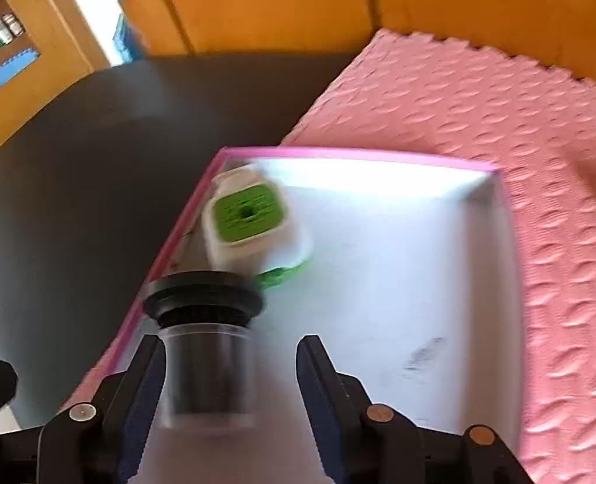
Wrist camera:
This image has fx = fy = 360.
Input: What's the distance from my viewpoint to the point at [434, 301]?
(a) 18.0 centimeters
(b) 11.2 centimeters
(c) 7.0 centimeters
(d) 4.3 centimeters
Output: a
Input: From where this photo was taken, how far away is the point at [441, 318]?
(a) 17.3 centimeters
(b) 10.7 centimeters
Output: a
Input: How far away does the point at [419, 417] sit from the point where this was shot?
(a) 54.1 centimeters
(b) 14.5 centimeters
(c) 104.3 centimeters
(d) 28.0 centimeters
Output: b
Input: Work out how far the point at [230, 186] is from the camera's viewpoint.
(a) 40.2 centimeters
(b) 9.5 centimeters
(c) 4.6 centimeters
(d) 19.6 centimeters
Output: d
